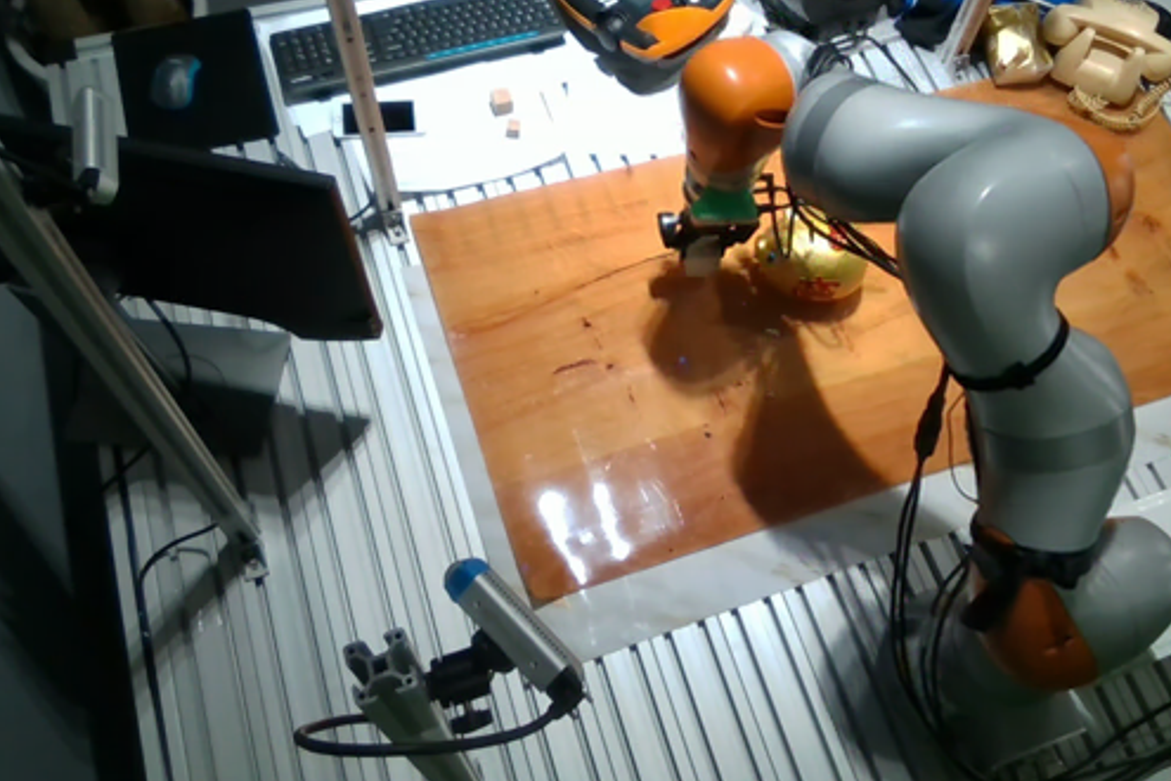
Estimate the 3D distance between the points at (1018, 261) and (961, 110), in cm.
19.1
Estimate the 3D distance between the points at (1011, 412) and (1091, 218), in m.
0.174
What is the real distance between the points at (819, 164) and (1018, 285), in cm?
24.3
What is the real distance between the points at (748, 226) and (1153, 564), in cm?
68.1
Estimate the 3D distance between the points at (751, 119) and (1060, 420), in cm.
44.8
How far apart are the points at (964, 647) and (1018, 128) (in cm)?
47.6
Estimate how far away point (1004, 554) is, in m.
0.953
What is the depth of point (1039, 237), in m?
0.832
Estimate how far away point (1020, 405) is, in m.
0.901
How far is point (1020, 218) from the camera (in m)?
0.826
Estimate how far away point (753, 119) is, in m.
1.122
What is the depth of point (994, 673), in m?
0.978
